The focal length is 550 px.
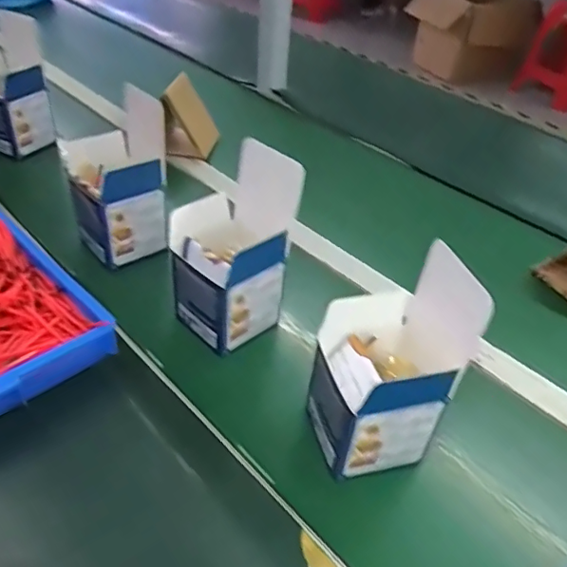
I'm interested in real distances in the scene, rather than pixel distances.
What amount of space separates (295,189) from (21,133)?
49.0 centimetres

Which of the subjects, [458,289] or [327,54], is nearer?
[458,289]

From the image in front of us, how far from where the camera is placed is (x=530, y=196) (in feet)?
3.49

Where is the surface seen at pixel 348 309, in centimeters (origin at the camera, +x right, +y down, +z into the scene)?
(5.3, 2.1, 45.1)

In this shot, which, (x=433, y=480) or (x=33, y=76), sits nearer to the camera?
(x=433, y=480)

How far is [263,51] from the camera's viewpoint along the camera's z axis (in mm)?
1109

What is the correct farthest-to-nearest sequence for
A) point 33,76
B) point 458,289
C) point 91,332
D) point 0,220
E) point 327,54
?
point 327,54
point 33,76
point 0,220
point 91,332
point 458,289

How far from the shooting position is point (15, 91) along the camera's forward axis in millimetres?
815

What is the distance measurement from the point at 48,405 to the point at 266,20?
871 mm

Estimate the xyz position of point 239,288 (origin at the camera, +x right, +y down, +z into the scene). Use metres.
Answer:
(-0.041, 0.005, 0.516)

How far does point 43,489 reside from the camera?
48.4 centimetres

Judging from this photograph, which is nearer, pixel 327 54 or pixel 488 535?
pixel 488 535

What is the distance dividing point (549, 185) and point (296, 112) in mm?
547

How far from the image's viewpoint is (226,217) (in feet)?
1.86

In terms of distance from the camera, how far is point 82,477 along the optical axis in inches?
19.61

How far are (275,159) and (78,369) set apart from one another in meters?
0.27

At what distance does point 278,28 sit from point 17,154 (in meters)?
0.56

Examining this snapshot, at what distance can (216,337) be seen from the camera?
1.784 feet

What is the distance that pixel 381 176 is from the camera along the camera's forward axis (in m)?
1.43

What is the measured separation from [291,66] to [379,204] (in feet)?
1.62

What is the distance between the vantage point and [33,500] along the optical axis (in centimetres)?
47.7

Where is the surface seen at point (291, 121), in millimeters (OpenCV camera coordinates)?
(17, -373, 1273)

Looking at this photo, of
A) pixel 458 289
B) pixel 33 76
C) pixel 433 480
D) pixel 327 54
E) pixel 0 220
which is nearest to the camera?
pixel 458 289
